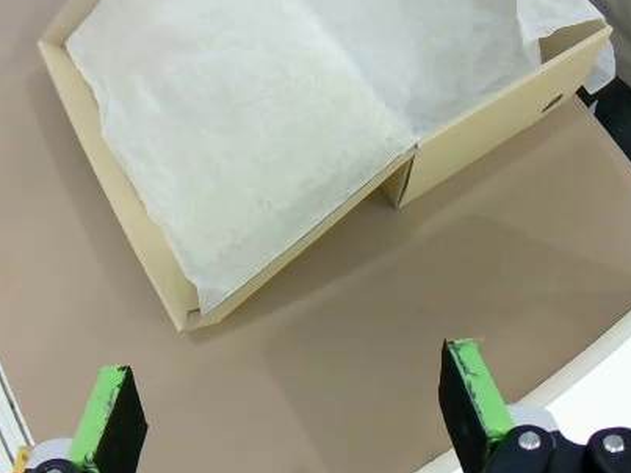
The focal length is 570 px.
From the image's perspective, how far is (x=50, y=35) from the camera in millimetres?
502

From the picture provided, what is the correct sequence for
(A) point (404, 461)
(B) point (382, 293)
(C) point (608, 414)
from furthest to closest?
(B) point (382, 293)
(A) point (404, 461)
(C) point (608, 414)

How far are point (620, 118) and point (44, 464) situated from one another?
80.1 centimetres

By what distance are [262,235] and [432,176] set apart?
0.14m

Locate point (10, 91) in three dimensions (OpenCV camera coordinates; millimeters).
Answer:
(-326, -153, 531)

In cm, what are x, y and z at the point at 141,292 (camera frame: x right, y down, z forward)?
(-14.6, 4.8, 46.1)

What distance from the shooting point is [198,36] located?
17.71 inches

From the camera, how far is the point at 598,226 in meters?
0.47

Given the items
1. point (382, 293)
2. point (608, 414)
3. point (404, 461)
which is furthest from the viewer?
point (382, 293)

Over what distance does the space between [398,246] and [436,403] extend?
0.13 meters

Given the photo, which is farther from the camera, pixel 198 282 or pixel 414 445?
pixel 198 282

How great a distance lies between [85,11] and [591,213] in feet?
1.73

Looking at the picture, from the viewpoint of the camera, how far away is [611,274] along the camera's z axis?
0.46m

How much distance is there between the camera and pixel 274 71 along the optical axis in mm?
413

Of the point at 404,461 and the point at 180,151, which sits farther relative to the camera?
the point at 180,151

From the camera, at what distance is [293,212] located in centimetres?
41.0

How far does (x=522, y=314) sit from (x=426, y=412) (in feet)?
0.37

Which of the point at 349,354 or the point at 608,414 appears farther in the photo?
the point at 349,354

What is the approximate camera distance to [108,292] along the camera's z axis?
1.516 ft

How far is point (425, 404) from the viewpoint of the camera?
429mm

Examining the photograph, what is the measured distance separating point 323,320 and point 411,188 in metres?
0.13

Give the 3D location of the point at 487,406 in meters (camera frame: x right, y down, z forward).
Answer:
(0.036, 0.036, 0.112)

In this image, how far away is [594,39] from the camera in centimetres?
39.4
